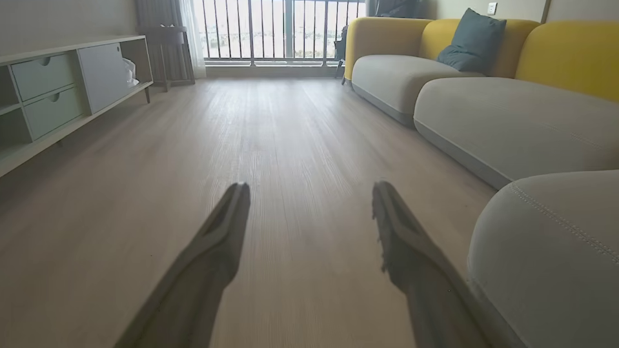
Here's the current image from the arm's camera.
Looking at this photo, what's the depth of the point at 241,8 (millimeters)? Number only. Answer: 2993
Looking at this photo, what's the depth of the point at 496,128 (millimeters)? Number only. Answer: 1091
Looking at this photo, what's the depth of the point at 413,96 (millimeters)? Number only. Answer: 1669
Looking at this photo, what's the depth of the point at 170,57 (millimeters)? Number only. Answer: 2638
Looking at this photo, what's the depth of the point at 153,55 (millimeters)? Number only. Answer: 2559
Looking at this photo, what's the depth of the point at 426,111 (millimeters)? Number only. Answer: 1506
